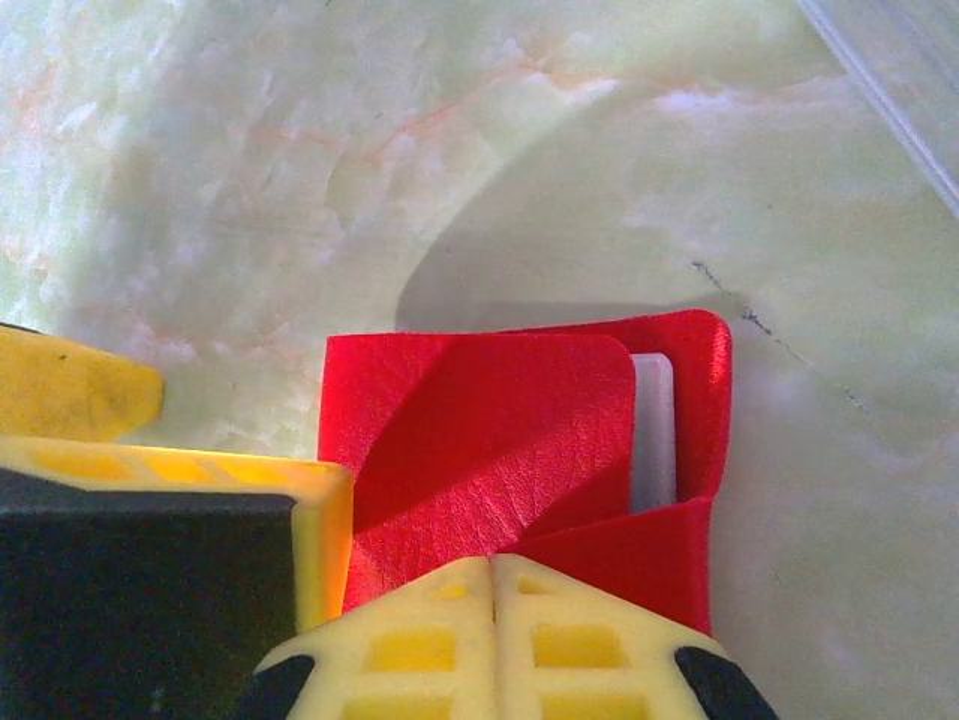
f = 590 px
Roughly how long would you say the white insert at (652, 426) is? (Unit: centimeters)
2.3 cm
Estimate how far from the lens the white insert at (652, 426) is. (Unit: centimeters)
8.7 cm
